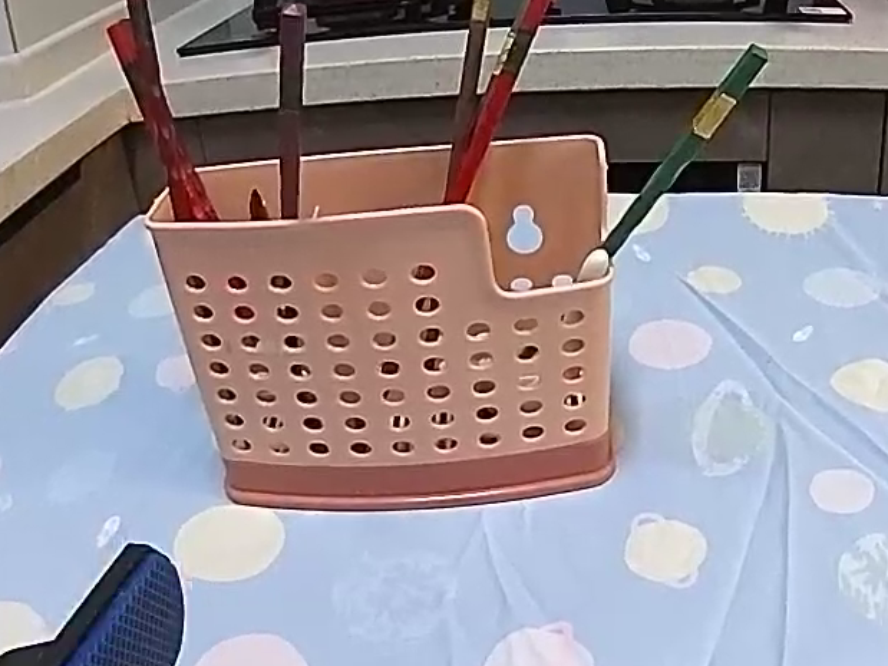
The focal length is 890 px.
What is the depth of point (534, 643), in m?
0.327
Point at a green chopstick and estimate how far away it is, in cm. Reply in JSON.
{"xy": [739, 76], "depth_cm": 30.1}
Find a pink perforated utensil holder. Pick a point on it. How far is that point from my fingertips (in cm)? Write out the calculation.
Where the fingertips would meet: at (549, 552), depth ≈ 12.9 cm
Pink perforated utensil holder: at (389, 348), depth ≈ 35.7 cm
Forward = object depth - fingertip depth = 35.7 - 12.9 = 22.8 cm
Right of the fingertips ≈ -6.3 cm
Down from the fingertips ≈ -2.0 cm
Straight-line distance = sqrt(forward^2 + right^2 + down^2) = sqrt(22.8^2 + (-6.3)^2 + (-2.0)^2) = 23.7 cm
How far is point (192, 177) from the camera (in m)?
0.373
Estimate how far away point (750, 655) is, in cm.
31.5
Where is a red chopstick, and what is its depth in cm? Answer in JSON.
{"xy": [517, 56], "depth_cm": 35.4}
